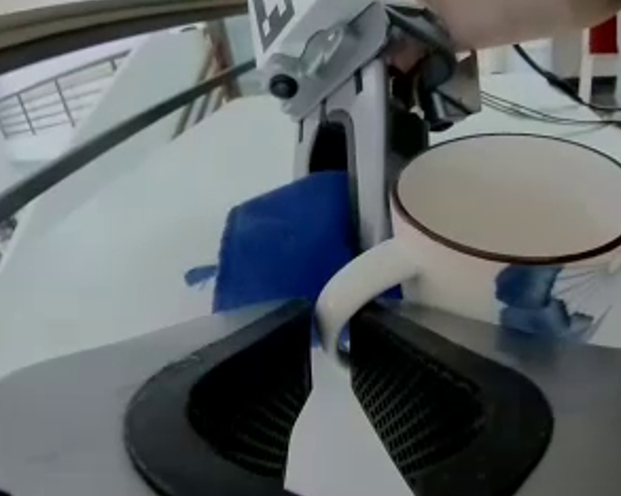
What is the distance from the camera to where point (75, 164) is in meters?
0.46

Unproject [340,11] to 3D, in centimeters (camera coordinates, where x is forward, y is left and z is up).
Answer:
(12.3, -1.4, 11.1)

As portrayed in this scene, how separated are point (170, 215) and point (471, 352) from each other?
28.9 cm

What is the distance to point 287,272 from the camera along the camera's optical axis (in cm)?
13.3

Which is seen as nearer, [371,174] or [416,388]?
[416,388]

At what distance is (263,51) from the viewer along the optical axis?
162mm

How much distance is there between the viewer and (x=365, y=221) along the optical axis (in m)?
0.14

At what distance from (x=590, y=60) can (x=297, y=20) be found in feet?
6.72

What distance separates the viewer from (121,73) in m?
1.99

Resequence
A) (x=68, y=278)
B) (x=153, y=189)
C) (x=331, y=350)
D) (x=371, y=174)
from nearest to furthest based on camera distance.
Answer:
(x=331, y=350) → (x=371, y=174) → (x=68, y=278) → (x=153, y=189)

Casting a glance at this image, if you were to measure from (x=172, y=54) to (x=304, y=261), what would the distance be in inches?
119.71

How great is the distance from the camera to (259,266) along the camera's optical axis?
13.3 cm

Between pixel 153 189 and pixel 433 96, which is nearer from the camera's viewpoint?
pixel 433 96

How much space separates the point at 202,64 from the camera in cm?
264.6

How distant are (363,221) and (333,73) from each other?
0.08 meters

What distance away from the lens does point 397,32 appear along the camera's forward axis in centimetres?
12.9

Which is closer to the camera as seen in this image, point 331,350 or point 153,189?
point 331,350

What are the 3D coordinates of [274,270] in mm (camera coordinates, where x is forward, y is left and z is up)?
(132, 14, -9)

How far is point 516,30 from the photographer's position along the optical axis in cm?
16.0

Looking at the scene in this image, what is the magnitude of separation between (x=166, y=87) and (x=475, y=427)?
113.94 inches

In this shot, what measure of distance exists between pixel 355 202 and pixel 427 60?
0.10m

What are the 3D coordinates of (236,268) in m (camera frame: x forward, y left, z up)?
(0.132, 0.030, -0.009)

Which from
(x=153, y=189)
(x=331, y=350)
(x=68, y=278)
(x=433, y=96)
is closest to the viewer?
(x=331, y=350)
